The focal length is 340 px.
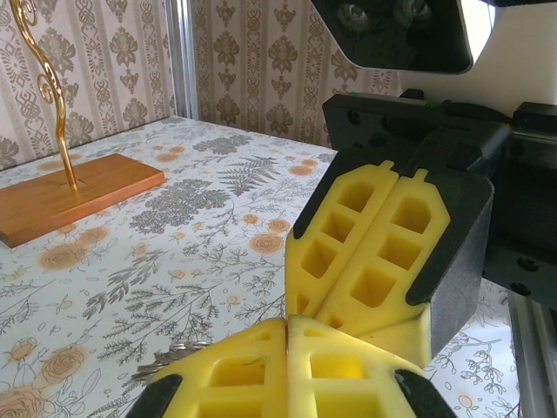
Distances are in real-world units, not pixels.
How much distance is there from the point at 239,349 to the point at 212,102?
834mm

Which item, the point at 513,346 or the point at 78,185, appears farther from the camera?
the point at 78,185

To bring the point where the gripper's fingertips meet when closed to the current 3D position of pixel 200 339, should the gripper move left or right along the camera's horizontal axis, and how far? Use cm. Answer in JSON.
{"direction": "left", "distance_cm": 6.9}

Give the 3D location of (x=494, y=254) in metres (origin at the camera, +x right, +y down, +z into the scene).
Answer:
(0.078, 0.016, 0.123)

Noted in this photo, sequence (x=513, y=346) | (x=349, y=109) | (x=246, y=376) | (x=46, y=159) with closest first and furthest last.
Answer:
1. (x=246, y=376)
2. (x=349, y=109)
3. (x=513, y=346)
4. (x=46, y=159)

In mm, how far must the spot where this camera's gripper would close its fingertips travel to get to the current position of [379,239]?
37

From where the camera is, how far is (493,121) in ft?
0.336

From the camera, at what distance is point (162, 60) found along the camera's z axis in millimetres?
770

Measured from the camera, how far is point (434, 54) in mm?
94

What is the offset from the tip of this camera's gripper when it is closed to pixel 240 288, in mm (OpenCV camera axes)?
(-42, 43, 239)

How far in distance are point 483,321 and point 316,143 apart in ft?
1.698

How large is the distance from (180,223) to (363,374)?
387 millimetres

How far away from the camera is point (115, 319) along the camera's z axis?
292mm

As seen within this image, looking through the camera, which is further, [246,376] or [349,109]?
[349,109]

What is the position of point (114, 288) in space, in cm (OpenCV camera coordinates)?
(-16.0, 7.6, 32.3)

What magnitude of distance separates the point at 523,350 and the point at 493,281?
0.712 feet

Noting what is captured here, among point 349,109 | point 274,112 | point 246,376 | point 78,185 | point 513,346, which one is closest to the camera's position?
point 246,376

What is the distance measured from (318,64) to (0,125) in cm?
55.5

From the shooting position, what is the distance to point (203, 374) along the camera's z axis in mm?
65

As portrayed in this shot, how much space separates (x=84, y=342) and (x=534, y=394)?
1.146 ft

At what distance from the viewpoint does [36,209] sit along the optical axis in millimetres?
406

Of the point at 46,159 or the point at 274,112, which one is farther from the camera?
the point at 274,112

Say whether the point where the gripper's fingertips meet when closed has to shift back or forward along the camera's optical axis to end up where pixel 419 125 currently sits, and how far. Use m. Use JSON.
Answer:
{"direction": "forward", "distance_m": 0.019}

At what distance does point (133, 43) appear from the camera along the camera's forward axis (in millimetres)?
692

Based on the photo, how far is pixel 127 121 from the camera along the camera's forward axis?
2.395 feet

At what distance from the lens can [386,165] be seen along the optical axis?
0.361 feet

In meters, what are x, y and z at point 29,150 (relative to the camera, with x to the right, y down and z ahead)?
(-0.427, -0.100, 0.567)
